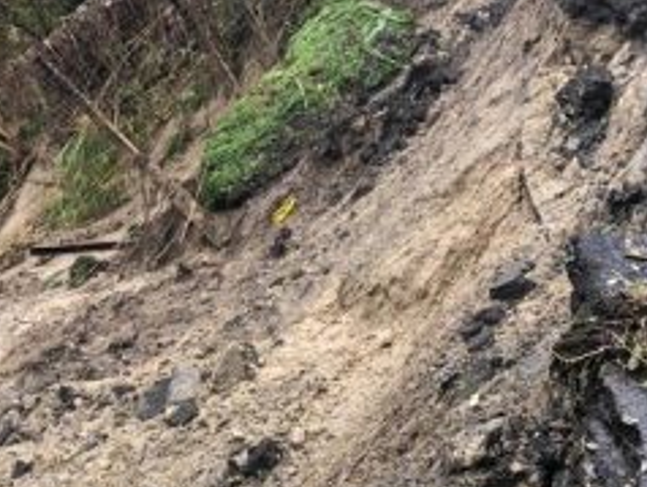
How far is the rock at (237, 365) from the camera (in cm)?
616.2
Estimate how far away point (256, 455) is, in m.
5.21
